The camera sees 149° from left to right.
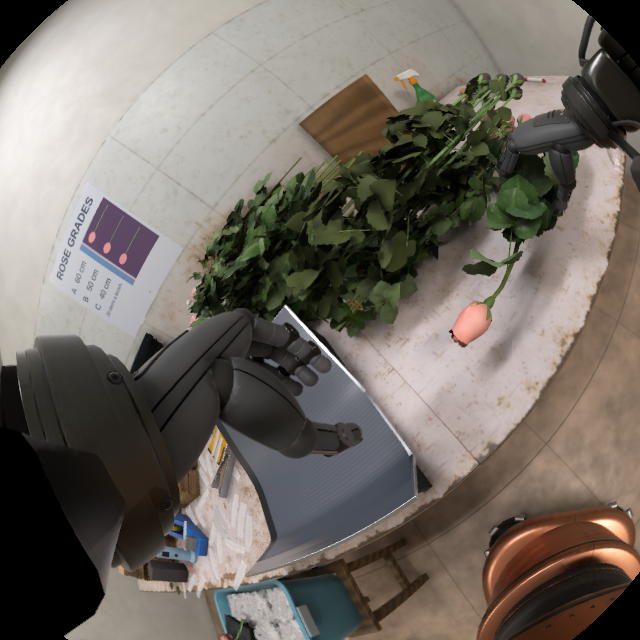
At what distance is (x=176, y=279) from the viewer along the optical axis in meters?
0.76

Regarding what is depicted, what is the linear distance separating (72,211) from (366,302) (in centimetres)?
99.9

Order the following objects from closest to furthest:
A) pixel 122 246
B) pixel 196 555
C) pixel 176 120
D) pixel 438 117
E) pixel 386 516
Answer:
pixel 386 516 < pixel 438 117 < pixel 196 555 < pixel 176 120 < pixel 122 246

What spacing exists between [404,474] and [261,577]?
374 millimetres

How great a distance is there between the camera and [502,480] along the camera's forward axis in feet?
1.96

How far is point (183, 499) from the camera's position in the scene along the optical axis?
1.689ft

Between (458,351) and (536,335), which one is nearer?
(536,335)

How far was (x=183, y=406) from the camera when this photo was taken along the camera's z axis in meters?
0.06

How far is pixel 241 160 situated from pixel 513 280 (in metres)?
0.80

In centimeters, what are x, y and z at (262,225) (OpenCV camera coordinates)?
(-11.6, -19.1, 46.3)

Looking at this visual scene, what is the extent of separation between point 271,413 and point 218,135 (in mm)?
862

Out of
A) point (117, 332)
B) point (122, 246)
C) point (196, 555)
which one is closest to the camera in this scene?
point (196, 555)

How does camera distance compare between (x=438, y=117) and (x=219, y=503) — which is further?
(x=219, y=503)

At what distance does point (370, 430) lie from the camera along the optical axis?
1.000 ft

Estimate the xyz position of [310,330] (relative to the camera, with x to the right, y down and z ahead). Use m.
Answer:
(-0.017, 0.019, 0.449)

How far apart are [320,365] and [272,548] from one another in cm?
34.8

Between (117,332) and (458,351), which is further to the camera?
(117,332)

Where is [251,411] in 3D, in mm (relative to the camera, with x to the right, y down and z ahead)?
(-22, 30, 74)

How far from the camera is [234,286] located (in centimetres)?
43.6

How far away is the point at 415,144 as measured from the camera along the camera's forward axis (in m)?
0.26

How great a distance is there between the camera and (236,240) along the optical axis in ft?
1.86

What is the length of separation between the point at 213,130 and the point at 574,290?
952 millimetres

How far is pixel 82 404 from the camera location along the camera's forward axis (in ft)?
0.09
